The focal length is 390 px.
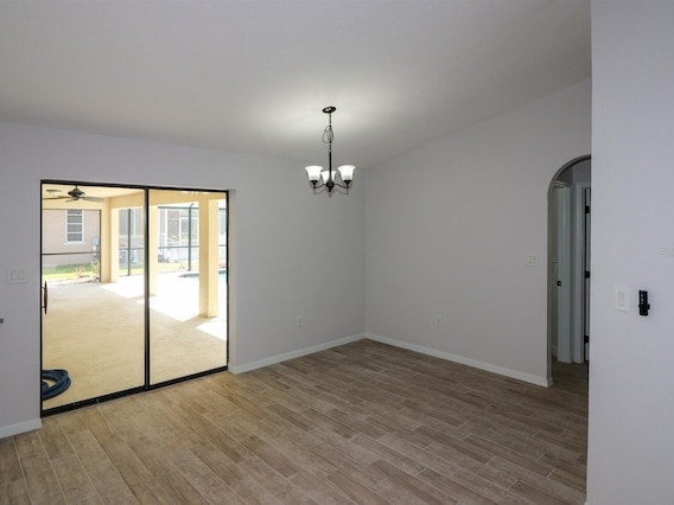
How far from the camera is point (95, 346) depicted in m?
4.40

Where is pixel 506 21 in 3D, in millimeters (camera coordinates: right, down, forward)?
(1142, -1562, 2691)

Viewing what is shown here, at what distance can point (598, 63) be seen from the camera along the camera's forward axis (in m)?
2.20

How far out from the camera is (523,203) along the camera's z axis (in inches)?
174

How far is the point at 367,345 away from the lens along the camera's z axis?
228 inches

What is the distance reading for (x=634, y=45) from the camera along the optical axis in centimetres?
205

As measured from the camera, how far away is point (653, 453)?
199 centimetres

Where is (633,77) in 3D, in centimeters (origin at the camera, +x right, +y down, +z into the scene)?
(152, -90, 206)

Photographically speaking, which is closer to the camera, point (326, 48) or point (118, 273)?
point (326, 48)

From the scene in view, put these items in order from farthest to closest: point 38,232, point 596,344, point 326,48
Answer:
point 38,232
point 326,48
point 596,344

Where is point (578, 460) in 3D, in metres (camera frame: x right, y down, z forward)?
(1.74, 1.50, 2.88)

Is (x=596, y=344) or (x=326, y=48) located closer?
(x=596, y=344)

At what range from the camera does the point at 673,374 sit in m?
1.92

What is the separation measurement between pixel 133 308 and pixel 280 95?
8.93 ft

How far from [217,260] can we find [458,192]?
310cm

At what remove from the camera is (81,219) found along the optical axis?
3743 mm

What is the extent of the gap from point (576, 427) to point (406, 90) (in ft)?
10.7

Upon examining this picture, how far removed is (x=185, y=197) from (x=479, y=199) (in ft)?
11.3

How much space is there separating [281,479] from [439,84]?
341cm

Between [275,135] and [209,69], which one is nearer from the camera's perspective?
[209,69]

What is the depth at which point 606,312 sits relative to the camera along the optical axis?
219 cm

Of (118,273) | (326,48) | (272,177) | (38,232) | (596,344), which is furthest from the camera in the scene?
(272,177)

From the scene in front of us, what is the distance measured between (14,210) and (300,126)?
103 inches
